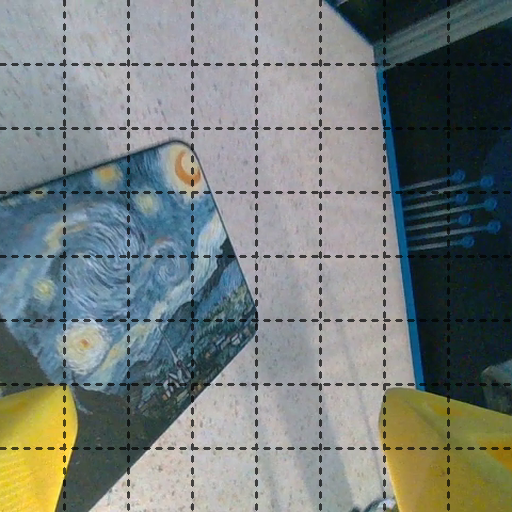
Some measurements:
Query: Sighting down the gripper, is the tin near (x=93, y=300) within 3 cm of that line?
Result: nope
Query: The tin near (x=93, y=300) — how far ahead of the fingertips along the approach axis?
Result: 8.4 cm
